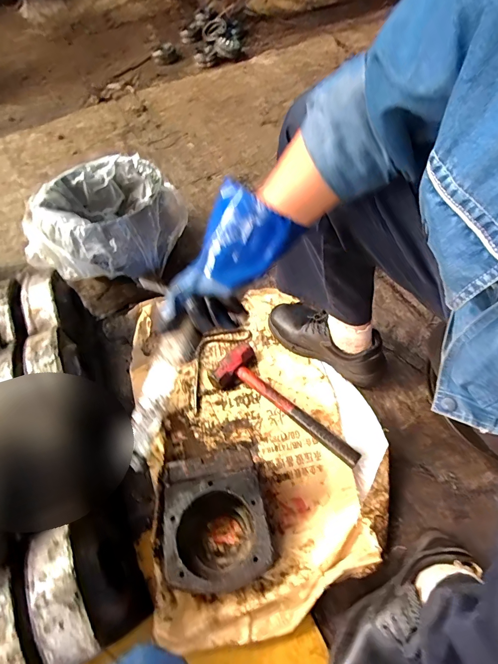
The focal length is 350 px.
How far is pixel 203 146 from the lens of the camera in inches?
46.16

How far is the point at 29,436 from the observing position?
0.54 meters

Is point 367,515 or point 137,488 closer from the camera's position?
point 367,515

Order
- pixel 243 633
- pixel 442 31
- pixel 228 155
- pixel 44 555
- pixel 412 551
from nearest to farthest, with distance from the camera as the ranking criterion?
pixel 442 31, pixel 44 555, pixel 243 633, pixel 412 551, pixel 228 155

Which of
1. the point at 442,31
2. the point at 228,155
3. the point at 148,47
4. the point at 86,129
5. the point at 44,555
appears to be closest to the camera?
the point at 442,31

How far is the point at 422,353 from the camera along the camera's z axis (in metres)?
0.77

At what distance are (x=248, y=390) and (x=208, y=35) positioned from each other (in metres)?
1.49

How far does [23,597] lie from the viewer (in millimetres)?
426

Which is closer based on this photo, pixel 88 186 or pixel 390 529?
pixel 390 529

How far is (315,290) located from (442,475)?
0.41m

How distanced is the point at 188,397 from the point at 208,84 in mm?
1248

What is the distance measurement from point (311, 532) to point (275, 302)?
47.7cm

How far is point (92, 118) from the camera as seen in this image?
1309 millimetres

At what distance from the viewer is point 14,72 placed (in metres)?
1.50

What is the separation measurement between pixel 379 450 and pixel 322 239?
1.287 feet

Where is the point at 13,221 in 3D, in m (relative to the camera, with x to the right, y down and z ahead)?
(-0.700, -0.329, 1.039)

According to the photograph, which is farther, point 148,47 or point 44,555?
point 148,47

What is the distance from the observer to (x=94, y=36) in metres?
1.55

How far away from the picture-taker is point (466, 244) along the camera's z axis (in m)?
0.22

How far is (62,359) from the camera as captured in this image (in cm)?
59.2

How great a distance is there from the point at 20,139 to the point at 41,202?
2.391ft

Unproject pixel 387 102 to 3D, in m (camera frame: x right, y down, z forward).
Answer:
(0.116, -0.193, 0.293)

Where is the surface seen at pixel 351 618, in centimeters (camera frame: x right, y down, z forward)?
(15.2, 42.6, 51.9)
